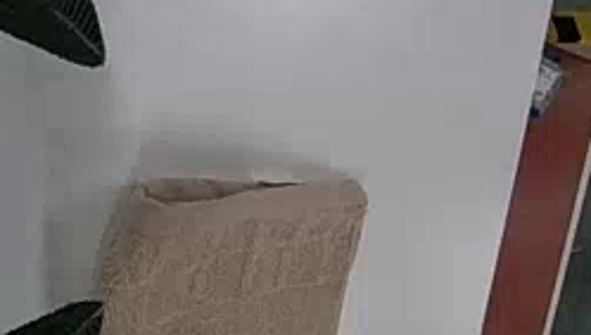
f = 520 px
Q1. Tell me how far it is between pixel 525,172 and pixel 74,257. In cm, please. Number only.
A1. 233.7

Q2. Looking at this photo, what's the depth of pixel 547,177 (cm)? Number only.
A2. 243.8

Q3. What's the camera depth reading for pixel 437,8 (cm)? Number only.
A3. 35.2

